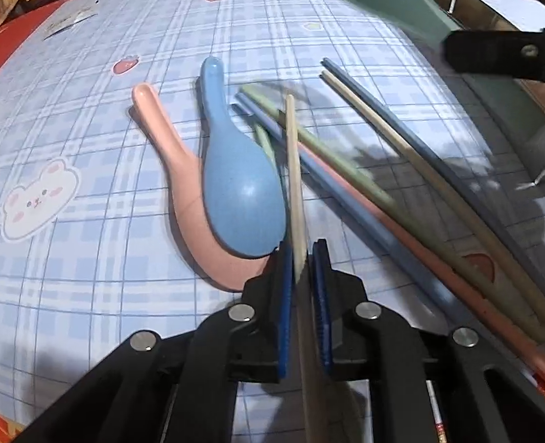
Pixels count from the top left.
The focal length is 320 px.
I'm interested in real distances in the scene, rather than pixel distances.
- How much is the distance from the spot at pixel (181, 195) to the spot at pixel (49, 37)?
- 15.2 in
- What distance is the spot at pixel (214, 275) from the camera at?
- 4.9 in
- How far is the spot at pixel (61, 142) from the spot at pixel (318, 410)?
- 8.6 in
